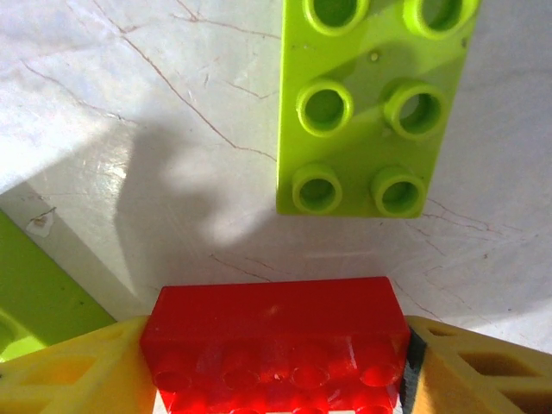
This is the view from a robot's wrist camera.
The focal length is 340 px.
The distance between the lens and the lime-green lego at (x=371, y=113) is 2.4 inches.
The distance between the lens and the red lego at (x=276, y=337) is 3.1 inches.
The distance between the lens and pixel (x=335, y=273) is 3.6 inches.
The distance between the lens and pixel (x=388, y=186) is 2.5 inches.
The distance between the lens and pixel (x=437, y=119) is 2.4 inches.
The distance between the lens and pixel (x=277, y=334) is 3.1 inches.
